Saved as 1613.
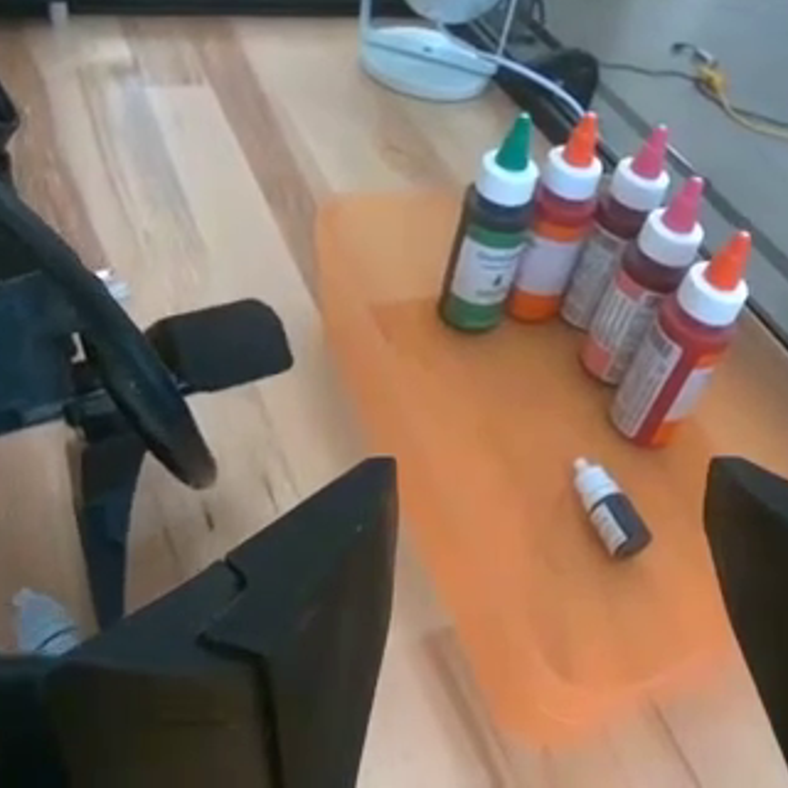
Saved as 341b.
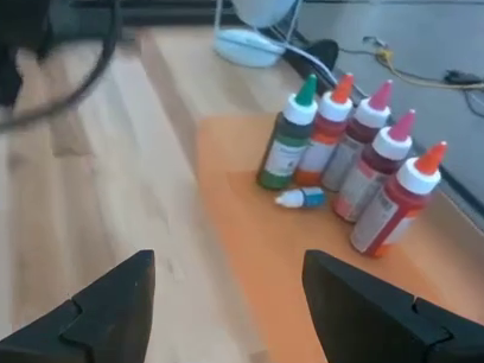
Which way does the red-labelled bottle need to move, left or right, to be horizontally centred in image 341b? Left
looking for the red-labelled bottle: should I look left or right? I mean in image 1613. Right
